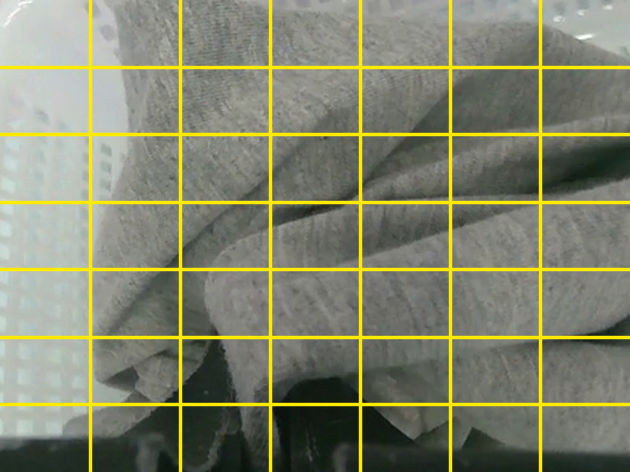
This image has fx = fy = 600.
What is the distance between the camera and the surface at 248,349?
The depth is 9.7cm.
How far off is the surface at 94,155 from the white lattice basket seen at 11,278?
That's roughly 8.9cm.
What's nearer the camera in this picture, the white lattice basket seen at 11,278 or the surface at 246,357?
The surface at 246,357 is nearer.
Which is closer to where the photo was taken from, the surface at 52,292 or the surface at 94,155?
The surface at 52,292 is in front.
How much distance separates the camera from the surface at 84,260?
27.8cm, roughly.
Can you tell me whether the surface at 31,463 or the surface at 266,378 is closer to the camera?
The surface at 31,463 is the nearer one.
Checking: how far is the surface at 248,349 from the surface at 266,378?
The distance is about 0.6cm.
